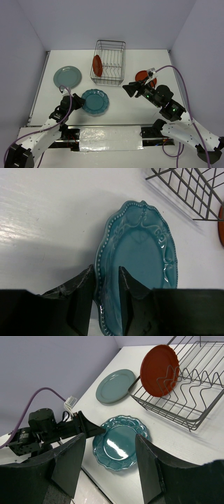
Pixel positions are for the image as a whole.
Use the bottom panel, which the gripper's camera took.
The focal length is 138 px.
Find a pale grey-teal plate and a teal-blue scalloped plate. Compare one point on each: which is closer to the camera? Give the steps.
Pale grey-teal plate: pixel (115, 385), depth ~ 69.9 cm
Teal-blue scalloped plate: pixel (121, 441), depth ~ 50.7 cm
Depths: 50.7 < 69.9
Closer to the camera: teal-blue scalloped plate
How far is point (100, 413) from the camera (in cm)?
65.6
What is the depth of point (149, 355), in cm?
44.8
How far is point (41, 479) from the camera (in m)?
0.062
